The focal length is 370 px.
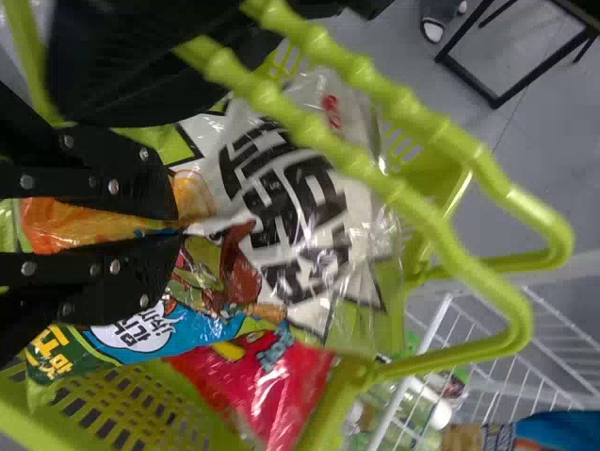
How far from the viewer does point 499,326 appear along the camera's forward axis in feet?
4.566

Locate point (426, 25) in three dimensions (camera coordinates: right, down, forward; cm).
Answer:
(58.4, -92.9, 169.3)

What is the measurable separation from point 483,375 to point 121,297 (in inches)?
28.06

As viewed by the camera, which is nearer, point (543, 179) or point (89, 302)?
point (89, 302)

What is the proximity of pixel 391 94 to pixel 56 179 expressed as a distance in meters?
0.111

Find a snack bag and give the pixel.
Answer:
(300, 202)

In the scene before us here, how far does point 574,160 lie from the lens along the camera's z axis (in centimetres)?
175.1

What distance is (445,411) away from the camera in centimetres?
64.1

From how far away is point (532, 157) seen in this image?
5.498ft

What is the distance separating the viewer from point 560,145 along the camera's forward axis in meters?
1.750

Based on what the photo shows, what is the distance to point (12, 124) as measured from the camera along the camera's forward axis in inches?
3.95

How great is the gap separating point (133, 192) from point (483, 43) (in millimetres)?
2104

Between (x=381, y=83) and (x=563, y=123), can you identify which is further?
(x=563, y=123)

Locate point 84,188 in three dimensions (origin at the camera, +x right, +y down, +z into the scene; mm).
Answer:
(-68, -12, 117)

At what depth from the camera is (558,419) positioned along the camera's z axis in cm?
37.1

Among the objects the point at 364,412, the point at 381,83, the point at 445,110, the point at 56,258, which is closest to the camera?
the point at 56,258

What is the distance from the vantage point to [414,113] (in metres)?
0.132

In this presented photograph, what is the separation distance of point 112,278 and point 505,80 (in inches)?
80.87
